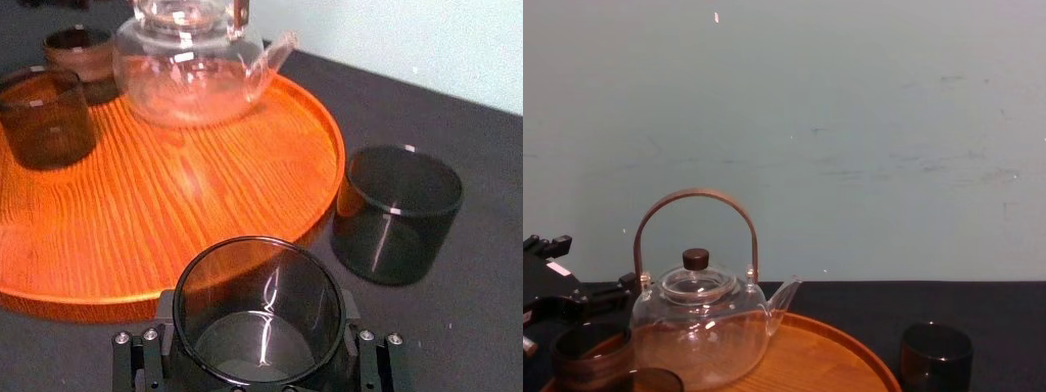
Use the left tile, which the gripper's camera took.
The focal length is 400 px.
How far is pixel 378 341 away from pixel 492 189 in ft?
0.731

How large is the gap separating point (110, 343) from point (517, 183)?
1.043 feet

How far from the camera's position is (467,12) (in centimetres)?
40.4

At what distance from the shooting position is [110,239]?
25.9 cm

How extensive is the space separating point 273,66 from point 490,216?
0.664 ft

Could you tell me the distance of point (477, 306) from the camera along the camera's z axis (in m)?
0.238

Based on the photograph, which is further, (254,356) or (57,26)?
(57,26)

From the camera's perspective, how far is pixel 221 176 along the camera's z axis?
313mm

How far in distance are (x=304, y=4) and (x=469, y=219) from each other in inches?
13.86

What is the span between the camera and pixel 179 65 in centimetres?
32.9

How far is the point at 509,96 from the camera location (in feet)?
1.385

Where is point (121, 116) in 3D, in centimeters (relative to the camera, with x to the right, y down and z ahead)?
(-13.5, -7.6, 37.7)

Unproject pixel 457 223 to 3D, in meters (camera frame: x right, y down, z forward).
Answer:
(0.138, 0.020, 0.290)

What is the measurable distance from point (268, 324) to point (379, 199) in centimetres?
12.9

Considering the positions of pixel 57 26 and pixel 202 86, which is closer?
pixel 202 86

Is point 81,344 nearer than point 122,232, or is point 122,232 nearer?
point 81,344

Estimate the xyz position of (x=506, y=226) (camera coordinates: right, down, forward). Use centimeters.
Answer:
(17.1, 2.1, 29.0)

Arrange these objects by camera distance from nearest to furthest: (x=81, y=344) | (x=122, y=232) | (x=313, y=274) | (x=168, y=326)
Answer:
(x=168, y=326)
(x=313, y=274)
(x=81, y=344)
(x=122, y=232)

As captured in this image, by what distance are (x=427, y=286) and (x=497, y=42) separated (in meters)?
0.291

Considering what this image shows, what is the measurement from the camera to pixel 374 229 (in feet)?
0.742

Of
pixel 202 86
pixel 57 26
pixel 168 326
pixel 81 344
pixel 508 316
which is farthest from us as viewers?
pixel 57 26

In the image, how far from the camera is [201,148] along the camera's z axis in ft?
1.120

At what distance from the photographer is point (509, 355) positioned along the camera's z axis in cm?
21.6
